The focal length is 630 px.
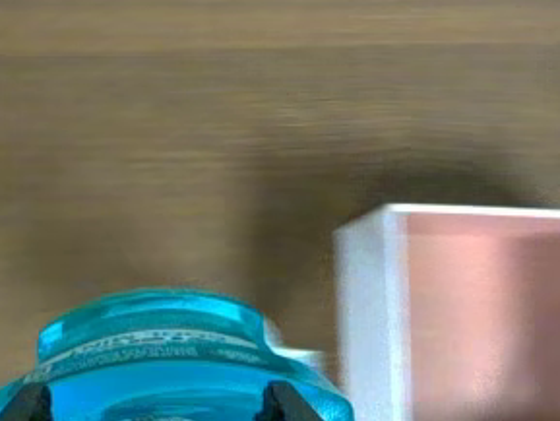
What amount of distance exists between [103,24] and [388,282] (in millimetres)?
284

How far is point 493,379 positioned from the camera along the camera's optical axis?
483 millimetres

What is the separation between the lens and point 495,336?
1.609 ft

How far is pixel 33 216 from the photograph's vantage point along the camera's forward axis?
1.394 ft

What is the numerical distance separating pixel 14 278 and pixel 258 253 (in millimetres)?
174

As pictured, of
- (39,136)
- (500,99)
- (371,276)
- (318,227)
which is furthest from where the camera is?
(500,99)

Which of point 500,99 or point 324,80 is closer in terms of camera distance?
point 324,80

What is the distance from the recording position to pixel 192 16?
0.488 m

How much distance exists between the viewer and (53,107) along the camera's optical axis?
445 millimetres

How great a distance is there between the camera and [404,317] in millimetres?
477

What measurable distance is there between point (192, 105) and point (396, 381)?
0.785 ft

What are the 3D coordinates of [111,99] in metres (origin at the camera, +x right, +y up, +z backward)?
(-0.126, 0.083, -0.457)

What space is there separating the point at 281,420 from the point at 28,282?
37.5 cm

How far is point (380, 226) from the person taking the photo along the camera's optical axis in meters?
0.396

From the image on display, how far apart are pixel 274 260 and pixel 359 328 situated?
0.253 ft

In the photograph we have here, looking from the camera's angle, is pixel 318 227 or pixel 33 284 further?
pixel 318 227

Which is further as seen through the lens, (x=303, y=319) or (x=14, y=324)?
(x=303, y=319)

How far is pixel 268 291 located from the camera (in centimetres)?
45.6

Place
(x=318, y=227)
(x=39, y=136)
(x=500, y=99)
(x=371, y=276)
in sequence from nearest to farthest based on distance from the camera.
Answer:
(x=371, y=276)
(x=39, y=136)
(x=318, y=227)
(x=500, y=99)

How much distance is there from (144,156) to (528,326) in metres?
0.306

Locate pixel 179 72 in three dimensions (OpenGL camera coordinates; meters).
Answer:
(-0.078, 0.106, -0.475)

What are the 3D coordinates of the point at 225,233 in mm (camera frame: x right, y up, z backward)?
(-40, -17, -457)

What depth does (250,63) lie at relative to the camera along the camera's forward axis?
1.610 feet
